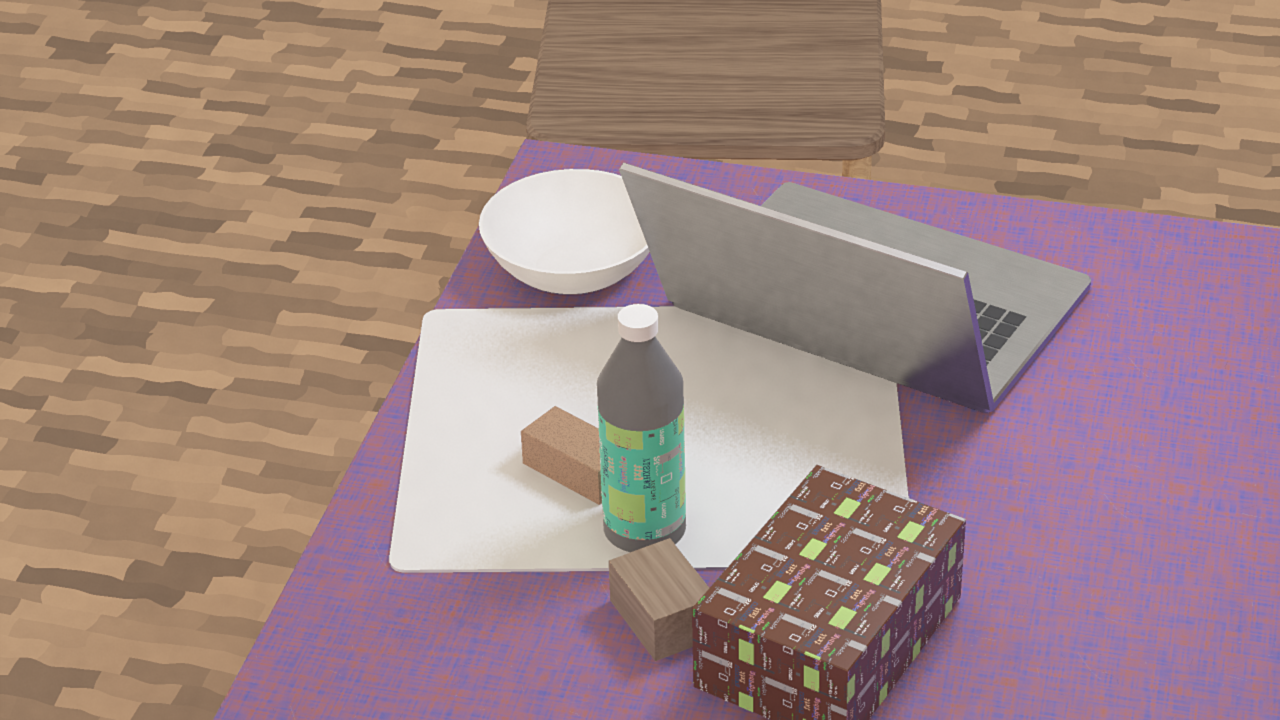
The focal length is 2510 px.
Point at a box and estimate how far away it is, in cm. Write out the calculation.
Position in the image: (564, 451)
Endpoints: (554, 479), (585, 421)
Span in the image = √((585 − 554)² + (479 − 421)²) = 66 px
Real span ≈ 5.4 cm
Distance = focal length × real span / span in the image = 2510 × 5.4 / 66 = 205.4 cm
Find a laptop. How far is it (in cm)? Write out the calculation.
Position in the image: (856, 284)
Endpoints: (638, 219), (1043, 346)
Span in the image = √((1043 − 638)² + (346 − 219)²) = 424 px
Real span ≈ 36.7 cm
Distance = focal length × real span / span in the image = 2510 × 36.7 / 424 = 217.3 cm
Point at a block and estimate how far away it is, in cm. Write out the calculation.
Position in the image: (657, 596)
Endpoints: (629, 553), (691, 637)
Span in the image = √((691 − 629)² + (637 − 553)²) = 104 px
Real span ≈ 8.2 cm
Distance = focal length × real span / span in the image = 2510 × 8.2 / 104 = 197.9 cm
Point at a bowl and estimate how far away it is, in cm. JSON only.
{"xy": [565, 230], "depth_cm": 233.3}
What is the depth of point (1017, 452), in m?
2.076
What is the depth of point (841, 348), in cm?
214.7
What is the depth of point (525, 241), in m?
2.315
